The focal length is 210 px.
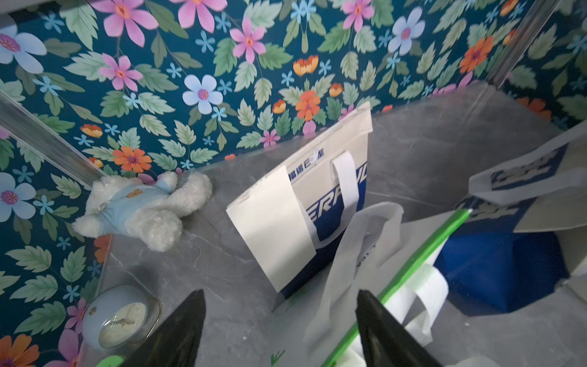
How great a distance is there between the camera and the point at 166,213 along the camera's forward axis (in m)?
0.388

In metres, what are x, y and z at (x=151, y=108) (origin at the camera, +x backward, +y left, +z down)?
(-0.459, 0.295, -0.161)

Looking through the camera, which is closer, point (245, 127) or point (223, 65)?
point (223, 65)

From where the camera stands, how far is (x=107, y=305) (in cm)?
32.6

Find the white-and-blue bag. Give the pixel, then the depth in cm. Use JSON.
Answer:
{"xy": [343, 158], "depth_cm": 25.0}

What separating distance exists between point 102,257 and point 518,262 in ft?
2.433

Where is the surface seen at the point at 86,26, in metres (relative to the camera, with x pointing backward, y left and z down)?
(-0.337, 0.325, -0.245)

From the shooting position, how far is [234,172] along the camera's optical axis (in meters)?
0.582

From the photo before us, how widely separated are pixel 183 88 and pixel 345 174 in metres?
0.396

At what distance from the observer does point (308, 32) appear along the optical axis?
427 millimetres

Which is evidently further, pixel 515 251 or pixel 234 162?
pixel 234 162

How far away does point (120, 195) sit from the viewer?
440mm

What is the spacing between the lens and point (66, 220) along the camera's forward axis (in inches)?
18.00

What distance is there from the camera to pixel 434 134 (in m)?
0.551

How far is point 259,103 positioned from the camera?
51.5cm

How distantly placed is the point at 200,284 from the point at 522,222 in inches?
19.06

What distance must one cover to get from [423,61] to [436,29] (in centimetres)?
6.7

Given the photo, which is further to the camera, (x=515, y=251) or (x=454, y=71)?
(x=454, y=71)
